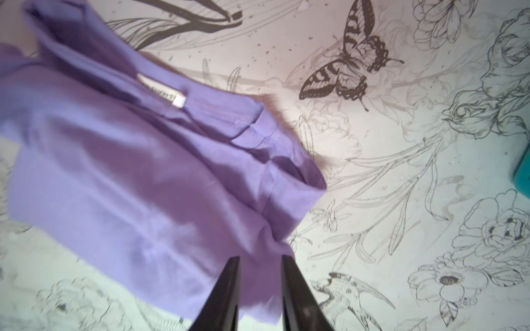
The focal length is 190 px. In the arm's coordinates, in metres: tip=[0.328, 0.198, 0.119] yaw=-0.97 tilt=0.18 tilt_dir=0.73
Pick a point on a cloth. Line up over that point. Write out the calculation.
Cloth: at (210, 157)
Spot straight below the gripper: (264, 188)
Offset right in the image ~ -0.054 m
Offset up in the image ~ 0.027 m
Image right, in the arm's axes = (cos(yaw), sin(yaw)) = (cos(-0.97), sin(-0.97)) = (0.565, -0.825)
Image up, in the arm's axes = (-sin(yaw), cos(yaw)) = (0.825, 0.565)
Move = offset right * image right + offset up * image up = -0.054 * (0.565, -0.825) + 0.027 * (0.825, 0.565) = (-0.008, 0.060) m
Target = tip + move = (0.328, 0.198) + (-0.008, 0.060) = (0.320, 0.258) m
Distance to move = sqrt((-0.008)**2 + 0.060**2) = 0.061 m
Lined up already (within 0.02 m)? 0.061 >= 0.02, so no
